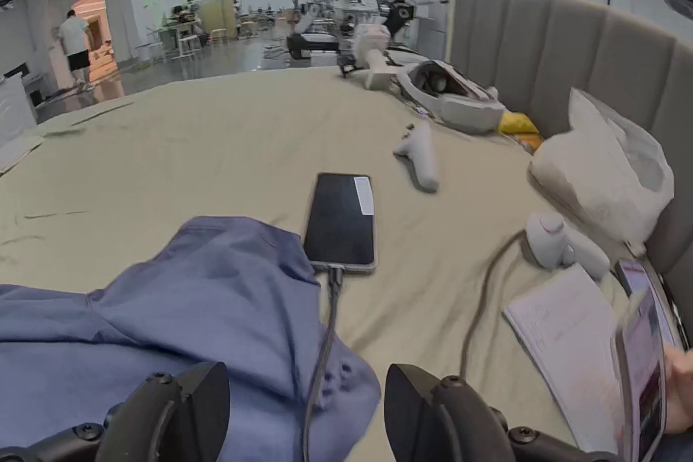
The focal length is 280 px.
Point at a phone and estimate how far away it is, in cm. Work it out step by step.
Pixel: (338, 240)
Endpoints: (307, 222), (374, 222)
Apparent span = 374 - 307 = 67 px
Actual span: about 6.9 cm
Distance = focal length * actual span / apparent span = 280 * 6.9 / 67 = 28.8 cm
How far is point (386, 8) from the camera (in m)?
1.89
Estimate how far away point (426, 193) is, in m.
0.33
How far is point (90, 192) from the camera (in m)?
0.35
